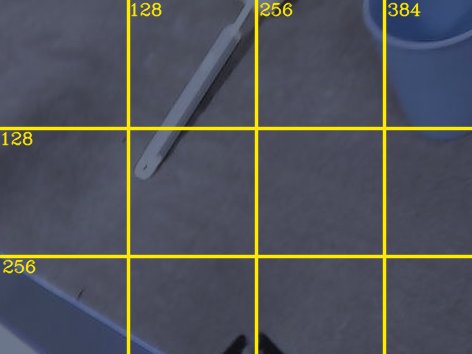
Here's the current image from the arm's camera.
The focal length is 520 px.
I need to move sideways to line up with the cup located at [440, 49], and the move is 103 millimetres right.
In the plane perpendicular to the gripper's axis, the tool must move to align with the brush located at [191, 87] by 55 millimetres left and 37 millimetres up.
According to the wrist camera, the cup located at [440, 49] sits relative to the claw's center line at 70 millimetres up.
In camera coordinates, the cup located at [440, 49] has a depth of 283 millimetres.
